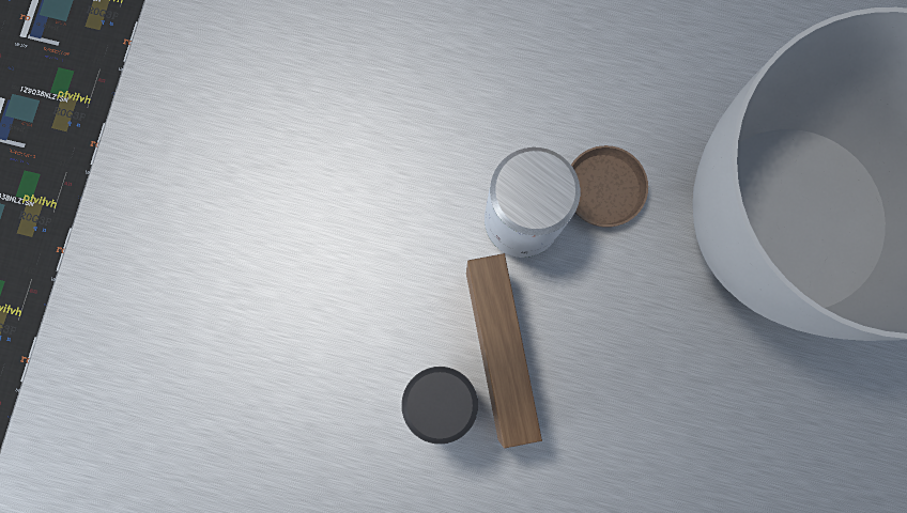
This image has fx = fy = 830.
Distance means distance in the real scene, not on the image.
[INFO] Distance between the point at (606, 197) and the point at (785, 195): 15.4 cm
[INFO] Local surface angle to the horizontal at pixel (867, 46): 87°
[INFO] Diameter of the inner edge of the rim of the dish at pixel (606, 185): 6.7 cm
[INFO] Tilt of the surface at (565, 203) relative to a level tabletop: 1°
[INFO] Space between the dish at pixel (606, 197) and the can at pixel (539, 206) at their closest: 0.8 cm
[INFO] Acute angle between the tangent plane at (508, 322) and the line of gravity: 90°
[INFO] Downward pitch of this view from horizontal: 82°
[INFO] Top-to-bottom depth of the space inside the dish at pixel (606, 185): 1.3 cm
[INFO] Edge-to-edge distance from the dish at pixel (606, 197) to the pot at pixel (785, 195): 3.8 cm
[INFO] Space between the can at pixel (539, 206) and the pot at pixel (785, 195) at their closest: 9.0 cm
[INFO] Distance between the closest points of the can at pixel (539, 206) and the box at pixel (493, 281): 1.3 cm
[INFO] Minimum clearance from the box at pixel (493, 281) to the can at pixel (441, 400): 1.3 cm
